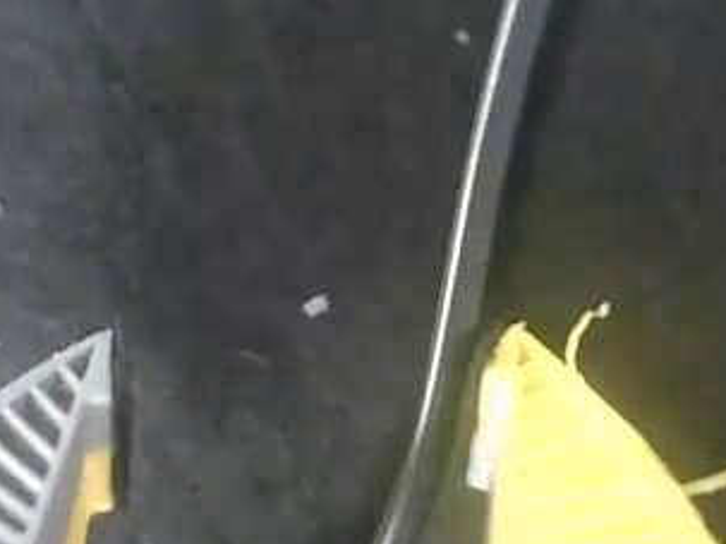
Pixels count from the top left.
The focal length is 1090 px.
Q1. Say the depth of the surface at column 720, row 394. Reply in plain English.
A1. Roughly 13.9 centimetres from the viewpoint.

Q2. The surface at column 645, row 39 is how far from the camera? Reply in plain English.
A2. Somewhere near 12.9 centimetres.

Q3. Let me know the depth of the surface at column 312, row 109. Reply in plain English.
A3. Close to 12.9 centimetres.

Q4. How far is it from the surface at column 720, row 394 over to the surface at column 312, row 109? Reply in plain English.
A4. My estimate is 6.0 centimetres.

